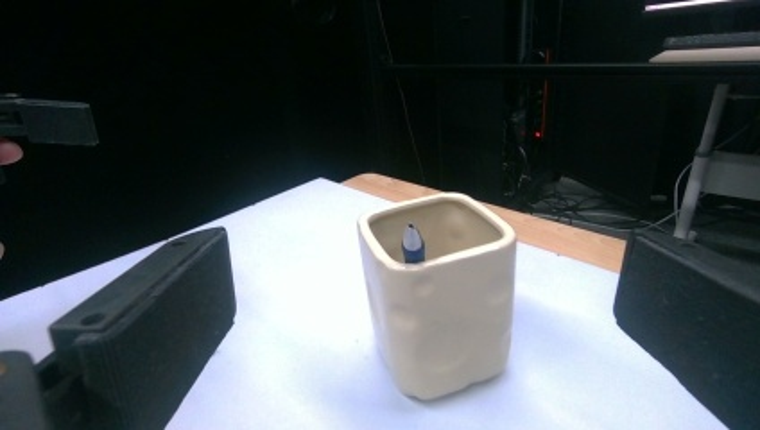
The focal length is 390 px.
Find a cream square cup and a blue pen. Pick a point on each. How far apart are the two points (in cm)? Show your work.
Cream square cup: at (441, 300), depth: about 21.2 cm
Blue pen: at (413, 244), depth: about 19.2 cm
Difference across the image: about 3.6 cm
Depth difference = 21.2 - 19.2 = 2.0 cm
Total distance = sqrt(difference across the image^2 + depth difference^2) = sqrt(3.6^2 + 2.0^2) = 4.1 cm
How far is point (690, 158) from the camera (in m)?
1.50
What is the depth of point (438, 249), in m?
0.29
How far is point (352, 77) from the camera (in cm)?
145.8
